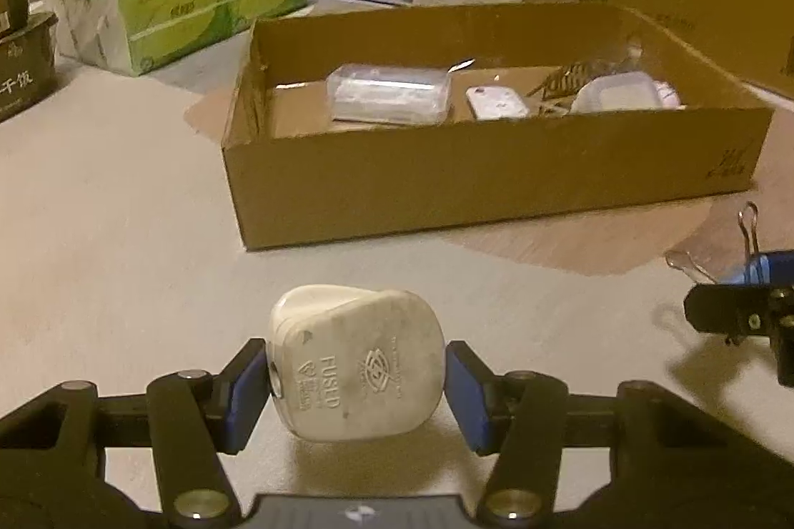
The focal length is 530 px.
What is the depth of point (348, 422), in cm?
13.9
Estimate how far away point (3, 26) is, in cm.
44.2
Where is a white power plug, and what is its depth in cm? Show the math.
Pixel: (355, 357)
Edge pixels: (355, 288), (355, 439)
Size in pixels = 439 - 288 = 151 px
Actual size ≈ 4.3 cm
Distance from the camera = focal length × actual size / size in pixels = 530 × 4.3 / 151 = 15.1 cm
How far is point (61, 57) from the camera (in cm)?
61.3
